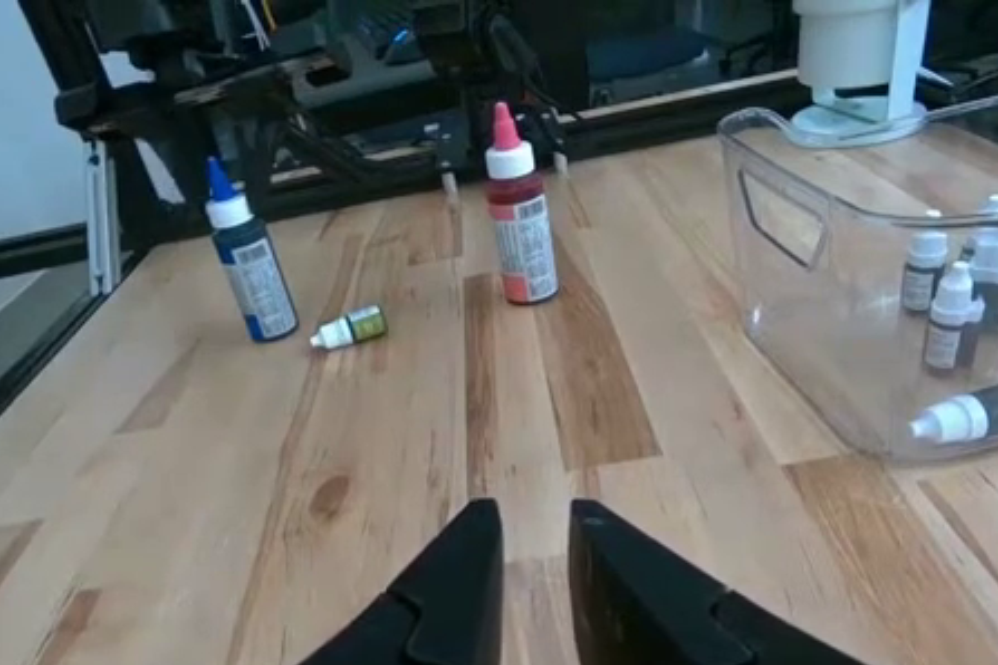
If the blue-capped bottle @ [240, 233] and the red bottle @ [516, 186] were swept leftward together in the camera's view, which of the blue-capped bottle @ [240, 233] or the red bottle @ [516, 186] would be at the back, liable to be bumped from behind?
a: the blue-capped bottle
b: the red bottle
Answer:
b
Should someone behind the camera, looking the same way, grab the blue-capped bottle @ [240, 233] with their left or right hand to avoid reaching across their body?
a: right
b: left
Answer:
b
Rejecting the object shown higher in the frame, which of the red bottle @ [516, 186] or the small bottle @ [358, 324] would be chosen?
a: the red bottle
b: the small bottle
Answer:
b
